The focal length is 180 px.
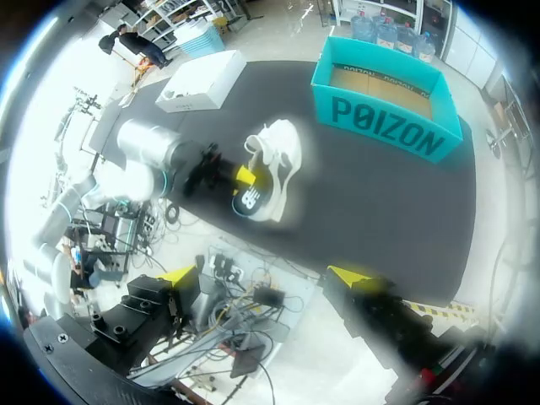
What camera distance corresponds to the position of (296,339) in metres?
0.99

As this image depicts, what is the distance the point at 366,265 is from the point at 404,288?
0.467ft

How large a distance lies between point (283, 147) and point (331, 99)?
17.4 centimetres

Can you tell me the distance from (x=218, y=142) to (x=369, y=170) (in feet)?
1.58

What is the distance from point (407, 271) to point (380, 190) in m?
0.23

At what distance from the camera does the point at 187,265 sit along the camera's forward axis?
4.717 feet

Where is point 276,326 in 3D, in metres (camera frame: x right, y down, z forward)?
(0.074, 0.749, 0.915)

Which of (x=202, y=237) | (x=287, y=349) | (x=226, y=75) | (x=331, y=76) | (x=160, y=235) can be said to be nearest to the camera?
(x=331, y=76)

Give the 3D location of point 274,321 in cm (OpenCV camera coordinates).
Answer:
(6.5, 74.1, 95.2)

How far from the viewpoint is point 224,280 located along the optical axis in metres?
1.14

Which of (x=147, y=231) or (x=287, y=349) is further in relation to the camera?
(x=147, y=231)

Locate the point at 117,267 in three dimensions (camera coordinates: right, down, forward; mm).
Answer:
(-2170, 923, 1851)

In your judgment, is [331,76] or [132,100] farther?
[132,100]

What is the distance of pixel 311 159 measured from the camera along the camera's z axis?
1.510ft

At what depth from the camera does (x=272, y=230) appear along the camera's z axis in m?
0.46

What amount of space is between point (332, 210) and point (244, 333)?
911 mm

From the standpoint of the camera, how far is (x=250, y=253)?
3.819ft

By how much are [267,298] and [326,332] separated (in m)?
0.51

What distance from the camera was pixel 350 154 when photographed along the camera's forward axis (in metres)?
0.43

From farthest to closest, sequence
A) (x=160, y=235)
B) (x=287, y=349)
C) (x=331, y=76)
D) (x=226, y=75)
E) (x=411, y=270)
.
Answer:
1. (x=160, y=235)
2. (x=287, y=349)
3. (x=226, y=75)
4. (x=331, y=76)
5. (x=411, y=270)

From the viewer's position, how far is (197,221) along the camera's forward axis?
1477 mm

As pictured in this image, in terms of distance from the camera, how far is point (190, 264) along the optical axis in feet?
4.69

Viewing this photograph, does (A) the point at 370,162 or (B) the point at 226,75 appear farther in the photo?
(B) the point at 226,75
